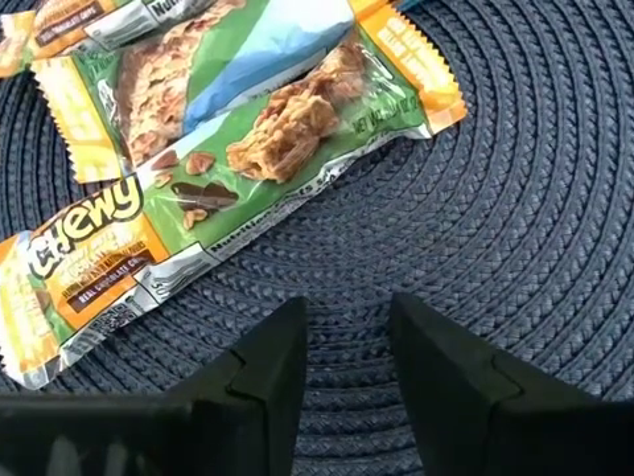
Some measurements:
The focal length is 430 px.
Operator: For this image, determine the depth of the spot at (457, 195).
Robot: Roughly 11.3 cm.
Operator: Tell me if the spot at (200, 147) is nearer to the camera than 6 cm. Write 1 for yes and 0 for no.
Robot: 0
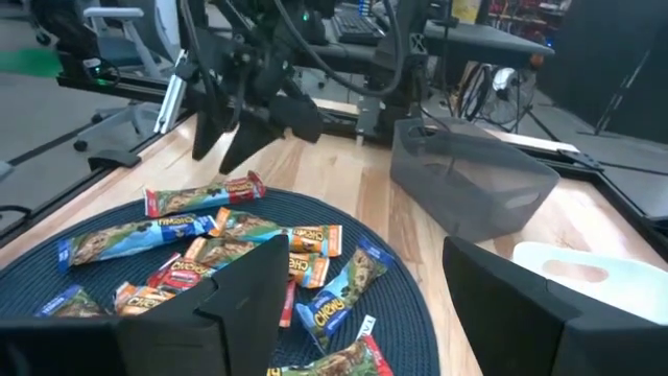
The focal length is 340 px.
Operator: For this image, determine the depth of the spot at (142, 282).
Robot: Roughly 29.7 cm.
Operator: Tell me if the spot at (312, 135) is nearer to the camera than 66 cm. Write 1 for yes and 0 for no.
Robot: 1
